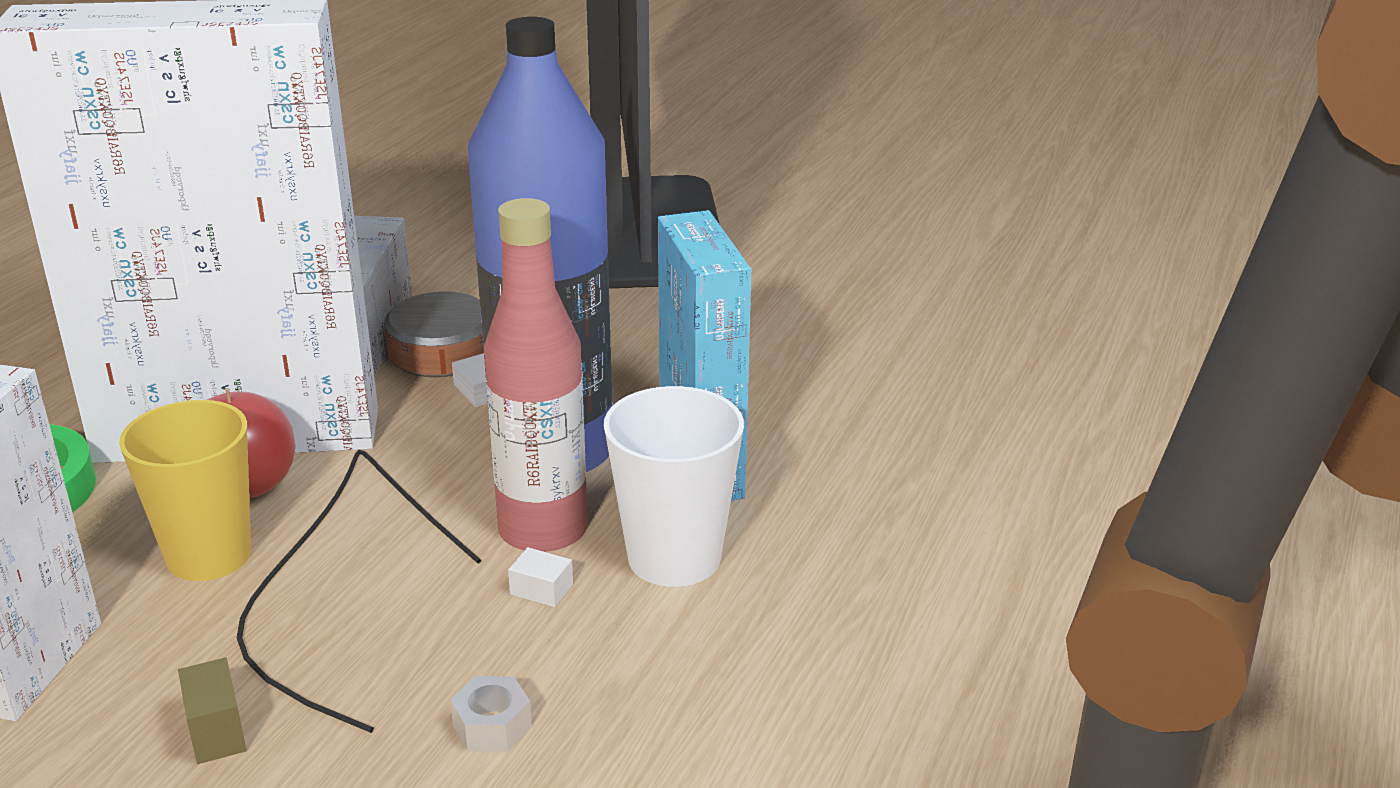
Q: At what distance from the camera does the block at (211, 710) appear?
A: 31.9 inches
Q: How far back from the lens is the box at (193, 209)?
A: 38.4 inches
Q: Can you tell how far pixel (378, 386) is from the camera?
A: 45.6 inches
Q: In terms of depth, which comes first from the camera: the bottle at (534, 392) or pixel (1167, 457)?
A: Pixel (1167, 457)
